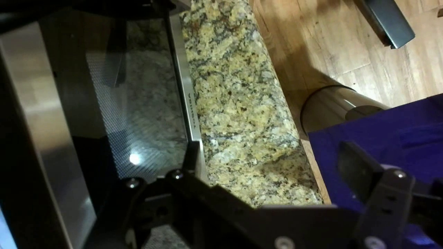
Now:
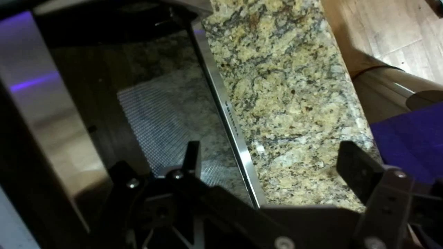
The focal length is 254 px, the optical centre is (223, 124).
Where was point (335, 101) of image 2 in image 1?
[265, 103]
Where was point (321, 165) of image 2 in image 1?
[254, 162]
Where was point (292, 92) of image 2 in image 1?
[229, 93]
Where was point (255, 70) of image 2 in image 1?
[197, 71]
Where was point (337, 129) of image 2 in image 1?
[267, 129]
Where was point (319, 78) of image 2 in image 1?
[252, 82]
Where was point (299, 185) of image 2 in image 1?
[235, 181]
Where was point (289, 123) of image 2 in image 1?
[226, 122]
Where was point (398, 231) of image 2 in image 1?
on the gripper
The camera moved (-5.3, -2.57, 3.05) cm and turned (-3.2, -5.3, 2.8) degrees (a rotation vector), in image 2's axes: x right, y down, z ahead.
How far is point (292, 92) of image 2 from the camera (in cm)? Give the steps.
Match in image 1: (229, 93)
Lens distortion: small
Without the rotation = (229, 93) rotated by (3.2, 5.3, -2.8) degrees = (251, 77)
Disparity in x = 251 - 292 = -41 px
Pixels from centre = 251 - 223 = 28 px
Depth = (focal length * move right - pixels from centre * move ahead) / disparity = (254 * (-5.3) - 28 * 3.05) / (-41) = (-1346.2 - 85.4) / (-41) = -1431.6 / (-41) = 34.9 cm
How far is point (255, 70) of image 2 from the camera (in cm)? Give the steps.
Match in image 1: (197, 71)
Lens distortion: small
Without the rotation = (197, 71) rotated by (3.2, 5.3, -2.8) degrees = (217, 57)
Disparity in x = 217 - 255 = -38 px
Pixels from centre = 217 - 223 = -6 px
Depth = (focal length * move right - pixels from centre * move ahead) / disparity = (254 * (-5.3) - (-6) * 3.05) / (-38) = (-1346.2 - (-18.3)) / (-38) = -1327.9 / (-38) = 34.9 cm
